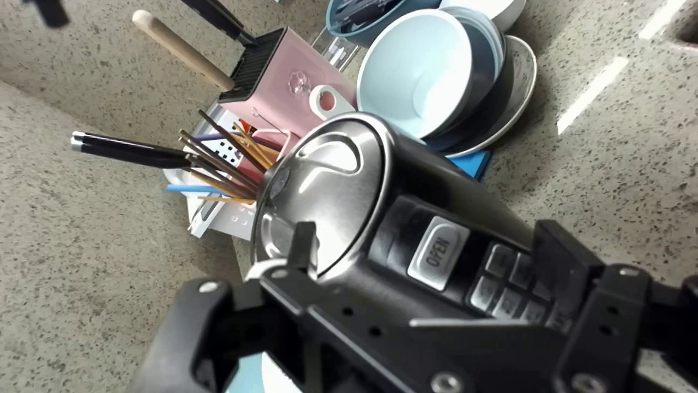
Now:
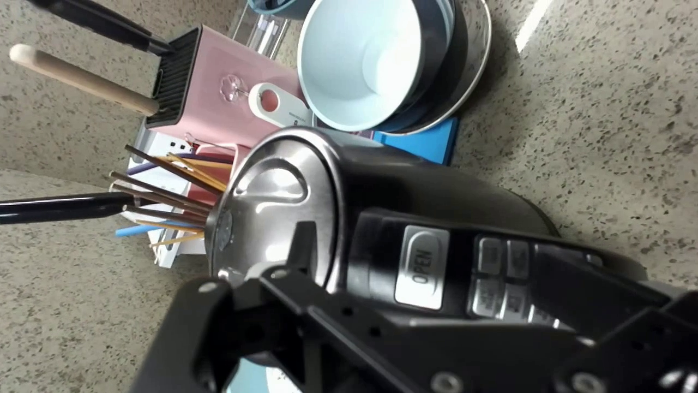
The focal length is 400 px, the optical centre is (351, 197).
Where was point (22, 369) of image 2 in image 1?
[59, 281]
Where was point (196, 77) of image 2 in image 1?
[272, 66]
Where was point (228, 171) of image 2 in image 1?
[275, 155]
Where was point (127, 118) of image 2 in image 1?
[195, 104]
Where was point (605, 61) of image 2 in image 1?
[633, 123]
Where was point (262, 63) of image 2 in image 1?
[328, 69]
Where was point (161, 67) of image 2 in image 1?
[243, 57]
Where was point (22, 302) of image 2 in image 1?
[71, 229]
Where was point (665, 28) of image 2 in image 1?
[692, 103]
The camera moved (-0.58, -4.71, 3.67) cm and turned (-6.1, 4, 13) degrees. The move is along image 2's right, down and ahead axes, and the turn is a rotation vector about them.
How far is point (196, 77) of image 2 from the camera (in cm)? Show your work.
In image 1: (272, 66)
Lens distortion: small
Corrected for the turn = (272, 66) rotated by (6.1, -4, -13) degrees = (205, 40)
Disparity in y = 40 - 77 = -37 px
Pixels from centre = 40 - 197 = -157 px
Depth = (focal length * move down - pixels from centre * move ahead) / disparity = (400 * (-4.71) - (-157) * 3.67) / (-37) = (-1884 - (-576.19)) / (-37) = -1307.81 / (-37) = 35.3 cm
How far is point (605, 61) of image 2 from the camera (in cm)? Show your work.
In image 1: (633, 123)
Lens distortion: small
Corrected for the turn = (633, 123) rotated by (6.1, -4, -13) degrees = (574, 24)
Disparity in y = 24 - 61 = -37 px
Pixels from centre = 24 - 197 = -173 px
Depth = (focal length * move down - pixels from centre * move ahead) / disparity = (400 * (-4.71) - (-173) * 3.67) / (-37) = (-1884 - (-634.91)) / (-37) = -1249.09 / (-37) = 33.8 cm
